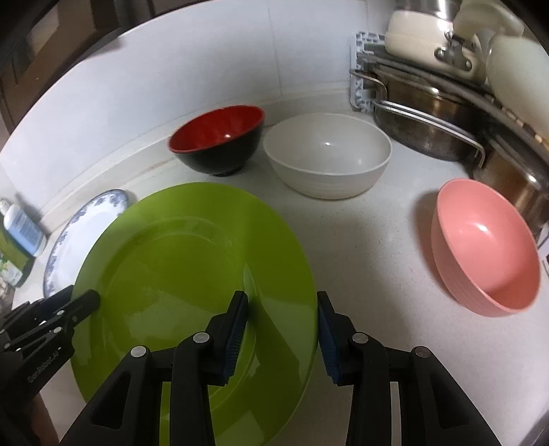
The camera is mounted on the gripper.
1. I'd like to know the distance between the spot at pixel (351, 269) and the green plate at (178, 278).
12.6 cm or so.
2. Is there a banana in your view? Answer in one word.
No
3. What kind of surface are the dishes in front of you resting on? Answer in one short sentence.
They are resting on a smooth, light grey surface.
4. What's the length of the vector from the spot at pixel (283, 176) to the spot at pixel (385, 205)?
approx 10.1 cm
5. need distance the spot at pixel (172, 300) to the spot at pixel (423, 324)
17.7 cm
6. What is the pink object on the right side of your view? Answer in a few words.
A pink bowl.
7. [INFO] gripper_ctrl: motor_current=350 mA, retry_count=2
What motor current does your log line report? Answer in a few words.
350 mA
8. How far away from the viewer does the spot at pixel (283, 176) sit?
18.8 cm from the camera.
